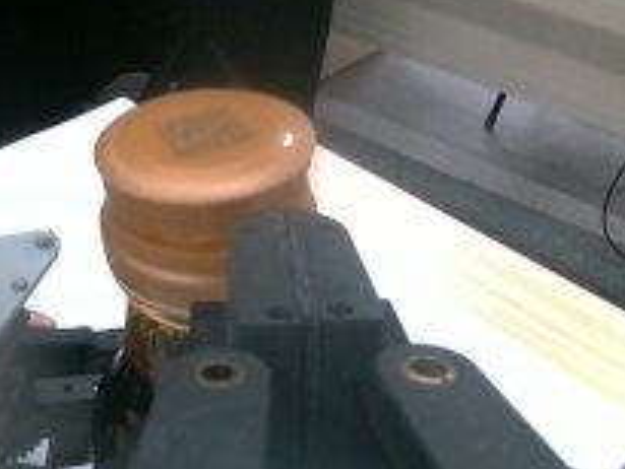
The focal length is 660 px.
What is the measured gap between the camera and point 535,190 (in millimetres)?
1692

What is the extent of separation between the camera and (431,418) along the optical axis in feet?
0.217

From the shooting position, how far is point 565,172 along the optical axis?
5.764 ft

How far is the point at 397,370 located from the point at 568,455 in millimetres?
320

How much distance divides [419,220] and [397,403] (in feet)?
1.498

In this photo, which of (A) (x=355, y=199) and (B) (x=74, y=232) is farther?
(A) (x=355, y=199)

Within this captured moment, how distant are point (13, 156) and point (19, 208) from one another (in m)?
0.074

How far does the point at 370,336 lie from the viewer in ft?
0.273

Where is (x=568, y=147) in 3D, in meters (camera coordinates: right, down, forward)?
(0.664, -0.230, 1.846)

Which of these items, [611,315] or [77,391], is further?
[611,315]

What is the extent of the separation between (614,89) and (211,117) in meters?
1.408

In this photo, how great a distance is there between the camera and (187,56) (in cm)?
121.7

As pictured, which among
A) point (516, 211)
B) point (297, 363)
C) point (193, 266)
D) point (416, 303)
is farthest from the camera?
point (516, 211)

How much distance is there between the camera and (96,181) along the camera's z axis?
0.494 m

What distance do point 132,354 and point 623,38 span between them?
1387 millimetres

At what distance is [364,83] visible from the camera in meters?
2.064

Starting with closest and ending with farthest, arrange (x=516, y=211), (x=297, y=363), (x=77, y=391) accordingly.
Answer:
(x=297, y=363), (x=77, y=391), (x=516, y=211)

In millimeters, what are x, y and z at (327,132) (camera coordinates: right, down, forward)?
(36, -282, 1849)

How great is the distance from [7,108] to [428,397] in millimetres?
1101

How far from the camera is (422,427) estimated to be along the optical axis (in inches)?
2.55

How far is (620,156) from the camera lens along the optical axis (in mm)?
1824

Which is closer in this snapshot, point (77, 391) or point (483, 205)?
point (77, 391)

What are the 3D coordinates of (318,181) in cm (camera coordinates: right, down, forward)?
(0.3, -4.4, 55.0)
